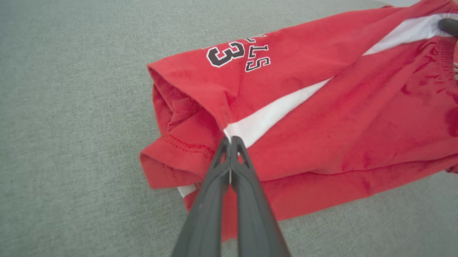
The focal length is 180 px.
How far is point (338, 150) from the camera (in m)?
0.135
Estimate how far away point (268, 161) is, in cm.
11.9
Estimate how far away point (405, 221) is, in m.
0.147
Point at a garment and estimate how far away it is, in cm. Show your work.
Pixel: (331, 89)
Opposite edges: (285, 28), (329, 206)
Size in the image = √((329 − 285)² + (206 − 28)²) = 183 px
True size ≈ 15.9 cm
Depth = focal length × true size / size in the image = 180 × 15.9 / 183 = 15.6 cm
